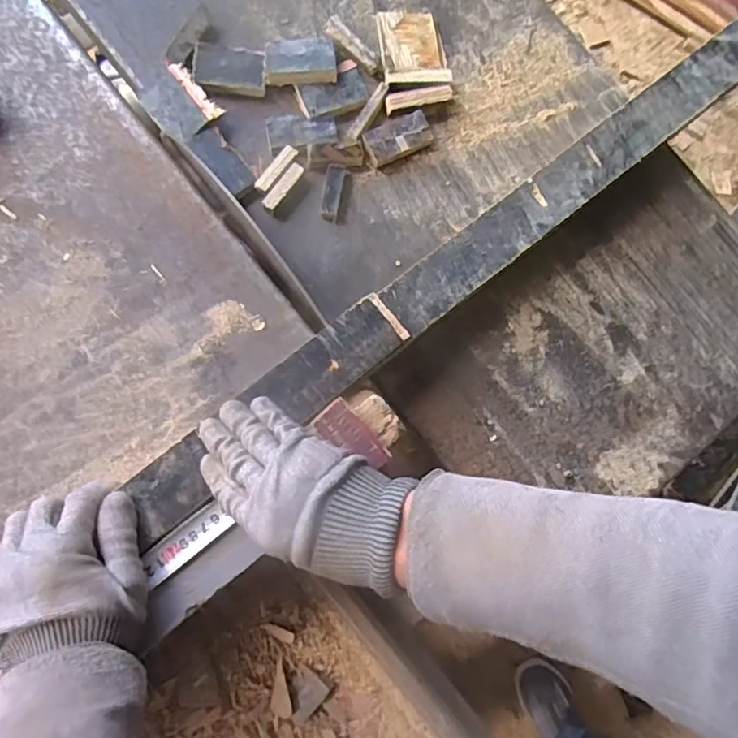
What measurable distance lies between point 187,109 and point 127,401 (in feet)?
0.858

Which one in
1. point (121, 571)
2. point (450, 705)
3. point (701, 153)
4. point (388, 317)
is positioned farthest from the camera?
point (701, 153)

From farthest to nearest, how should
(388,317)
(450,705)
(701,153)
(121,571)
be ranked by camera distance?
(701,153), (450,705), (388,317), (121,571)

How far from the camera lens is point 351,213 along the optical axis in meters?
0.532

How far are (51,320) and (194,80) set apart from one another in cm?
24.4

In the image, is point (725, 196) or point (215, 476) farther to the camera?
point (725, 196)

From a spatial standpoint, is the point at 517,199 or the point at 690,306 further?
the point at 690,306

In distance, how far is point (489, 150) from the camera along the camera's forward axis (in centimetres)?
55.9

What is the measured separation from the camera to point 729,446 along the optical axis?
4.354 feet

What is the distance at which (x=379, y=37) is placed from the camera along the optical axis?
0.554 metres

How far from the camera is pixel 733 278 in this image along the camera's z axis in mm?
571

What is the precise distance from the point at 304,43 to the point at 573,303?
1.138 ft

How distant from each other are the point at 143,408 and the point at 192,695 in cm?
27.2

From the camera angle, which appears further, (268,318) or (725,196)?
(725,196)

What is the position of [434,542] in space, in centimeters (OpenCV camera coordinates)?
(3.7, 9.8, 32.3)

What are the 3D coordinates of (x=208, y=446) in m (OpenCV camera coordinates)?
(-0.121, 0.058, 0.434)

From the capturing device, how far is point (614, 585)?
11.03 inches

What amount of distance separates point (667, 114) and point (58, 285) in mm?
567

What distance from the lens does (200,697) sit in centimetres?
53.0

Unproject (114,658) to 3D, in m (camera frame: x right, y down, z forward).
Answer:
(-0.166, 0.189, 0.374)

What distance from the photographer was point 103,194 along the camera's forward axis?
512mm

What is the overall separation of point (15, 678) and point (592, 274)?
55.7cm

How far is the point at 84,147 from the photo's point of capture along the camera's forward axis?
1.680 ft
